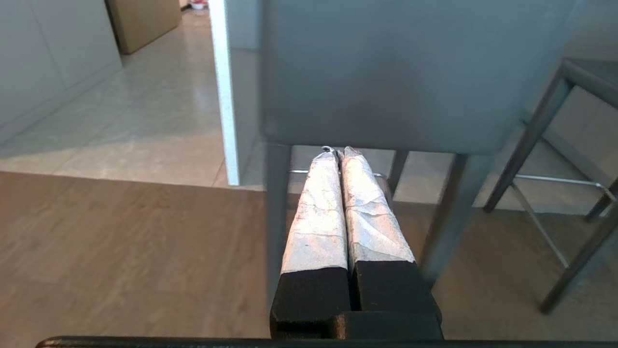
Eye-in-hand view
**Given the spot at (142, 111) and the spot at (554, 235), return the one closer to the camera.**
spot at (554, 235)

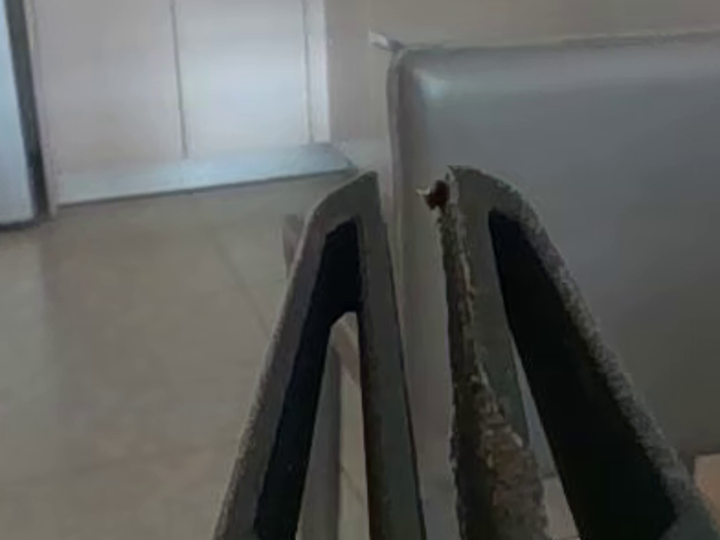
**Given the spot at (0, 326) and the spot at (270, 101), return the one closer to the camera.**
spot at (0, 326)

